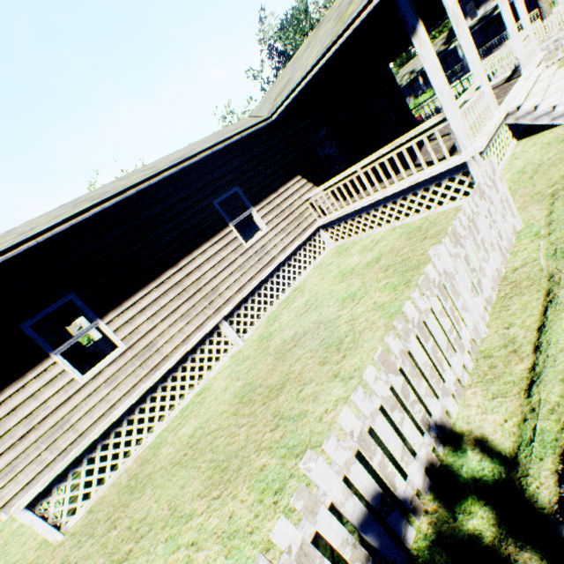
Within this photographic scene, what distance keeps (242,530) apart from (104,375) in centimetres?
441

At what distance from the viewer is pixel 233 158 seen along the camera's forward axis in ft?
27.7

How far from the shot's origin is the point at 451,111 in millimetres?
5738

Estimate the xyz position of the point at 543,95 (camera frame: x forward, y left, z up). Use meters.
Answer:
(7.96, -7.38, 5.26)

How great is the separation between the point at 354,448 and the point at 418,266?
4.47m

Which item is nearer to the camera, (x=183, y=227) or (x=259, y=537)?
(x=259, y=537)

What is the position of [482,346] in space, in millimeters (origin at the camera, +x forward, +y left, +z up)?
(3287, -2337, -755)

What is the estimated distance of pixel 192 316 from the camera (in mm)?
7160

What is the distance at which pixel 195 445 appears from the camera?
5.16 m

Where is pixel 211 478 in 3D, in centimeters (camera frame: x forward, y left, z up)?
(421, 106, -293)

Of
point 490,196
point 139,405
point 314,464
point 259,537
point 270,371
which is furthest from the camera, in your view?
point 139,405

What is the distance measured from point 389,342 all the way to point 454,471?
1304 millimetres

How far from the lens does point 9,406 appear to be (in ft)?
16.8

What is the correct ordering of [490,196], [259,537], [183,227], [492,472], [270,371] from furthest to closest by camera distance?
[183,227]
[270,371]
[490,196]
[259,537]
[492,472]

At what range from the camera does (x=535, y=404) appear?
243 cm

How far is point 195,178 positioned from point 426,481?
784 centimetres

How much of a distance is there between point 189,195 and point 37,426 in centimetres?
591

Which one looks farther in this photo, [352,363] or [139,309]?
[139,309]

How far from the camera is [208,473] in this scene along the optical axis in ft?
14.2

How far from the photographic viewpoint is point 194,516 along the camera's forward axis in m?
3.79

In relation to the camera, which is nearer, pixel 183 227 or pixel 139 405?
pixel 139 405

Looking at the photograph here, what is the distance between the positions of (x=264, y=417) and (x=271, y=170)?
24.4ft

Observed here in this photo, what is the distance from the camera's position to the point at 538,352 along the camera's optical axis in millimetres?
2807
